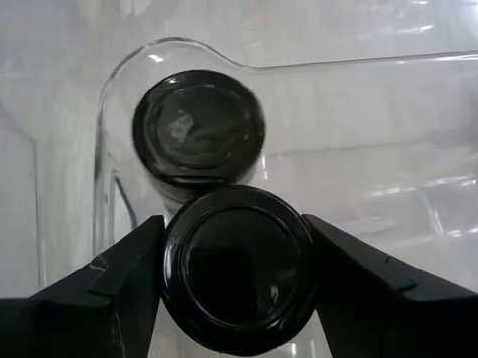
* **the black-lidded spice jar at (234, 239) → the spot at (349, 245) length:** 0.03 m.
* **the black-lidded spice jar at (234, 239)-the spot at (313, 108) closer to camera:** The black-lidded spice jar at (234, 239).
* **the spot at (349, 245) depth:** 0.09 m.
* **depth of the spot at (149, 276):** 0.08 m.
* **the spot at (385, 204) distance from viewpoint:** 0.22 m.
* **the spot at (38, 159) depth (from camera):** 0.21 m.
